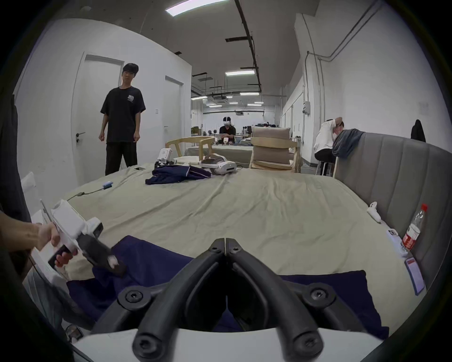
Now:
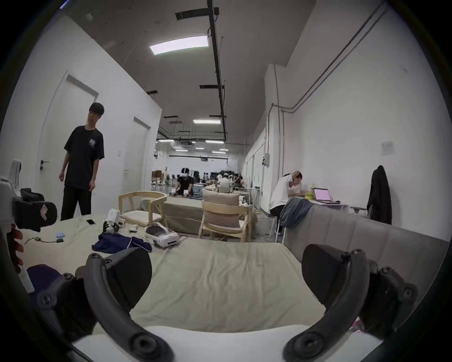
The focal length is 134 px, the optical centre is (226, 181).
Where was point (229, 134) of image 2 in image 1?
[264, 86]
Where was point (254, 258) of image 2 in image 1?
[312, 183]
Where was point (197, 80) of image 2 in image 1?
[222, 34]
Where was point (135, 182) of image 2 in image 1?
[175, 137]
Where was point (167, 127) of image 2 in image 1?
[197, 84]
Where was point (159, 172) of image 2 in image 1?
[196, 128]
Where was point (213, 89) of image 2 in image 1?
[241, 40]
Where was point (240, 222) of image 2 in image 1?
[289, 160]
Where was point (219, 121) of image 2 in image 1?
[253, 72]
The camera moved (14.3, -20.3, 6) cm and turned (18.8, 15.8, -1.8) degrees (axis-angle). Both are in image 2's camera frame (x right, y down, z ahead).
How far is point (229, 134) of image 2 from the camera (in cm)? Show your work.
Same point in image 1: (264, 86)
Lens distortion: too large to triangulate
Depth ≈ 856.1 cm
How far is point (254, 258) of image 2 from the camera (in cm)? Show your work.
Same point in image 1: (312, 183)
Lens distortion: too large to triangulate
Depth ≈ 74.1 cm
